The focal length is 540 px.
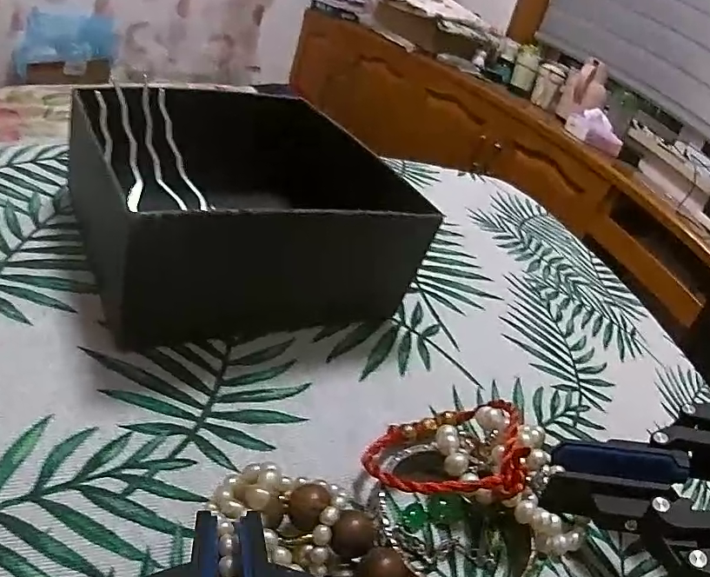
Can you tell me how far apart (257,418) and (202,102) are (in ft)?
0.55

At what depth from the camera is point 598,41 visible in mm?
1652

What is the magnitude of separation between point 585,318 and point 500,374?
12.9 cm

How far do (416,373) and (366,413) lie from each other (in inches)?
1.53

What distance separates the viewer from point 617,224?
1.25 metres

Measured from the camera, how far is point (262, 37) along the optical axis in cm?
211.3

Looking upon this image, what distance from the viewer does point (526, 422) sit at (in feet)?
0.74

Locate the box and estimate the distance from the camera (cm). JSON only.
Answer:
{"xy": [255, 237], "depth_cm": 17.2}

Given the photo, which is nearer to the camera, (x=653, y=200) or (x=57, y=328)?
(x=57, y=328)

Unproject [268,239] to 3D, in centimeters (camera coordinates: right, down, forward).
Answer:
(-2.8, -1.6, 17.6)

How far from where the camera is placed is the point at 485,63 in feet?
5.83

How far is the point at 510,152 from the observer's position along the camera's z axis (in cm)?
148.5

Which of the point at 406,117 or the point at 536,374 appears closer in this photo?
the point at 536,374

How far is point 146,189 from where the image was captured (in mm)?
232

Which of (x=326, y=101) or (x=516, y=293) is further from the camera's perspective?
(x=326, y=101)

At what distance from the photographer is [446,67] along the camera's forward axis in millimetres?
1648

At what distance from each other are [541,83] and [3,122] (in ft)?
5.19

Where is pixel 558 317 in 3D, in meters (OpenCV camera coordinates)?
(0.129, 0.013, 0.322)

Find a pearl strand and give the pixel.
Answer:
(229, 572)
